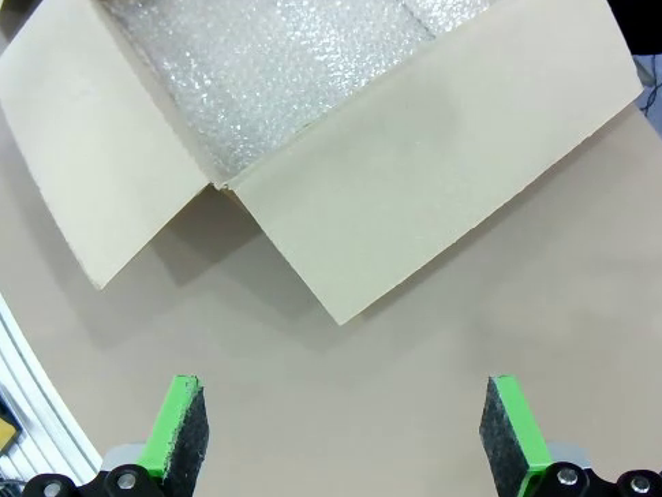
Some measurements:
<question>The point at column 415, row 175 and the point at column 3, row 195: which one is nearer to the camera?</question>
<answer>point at column 415, row 175</answer>
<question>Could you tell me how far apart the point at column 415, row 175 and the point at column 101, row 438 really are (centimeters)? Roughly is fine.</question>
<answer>35</answer>
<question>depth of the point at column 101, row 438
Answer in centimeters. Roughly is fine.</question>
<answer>39</answer>
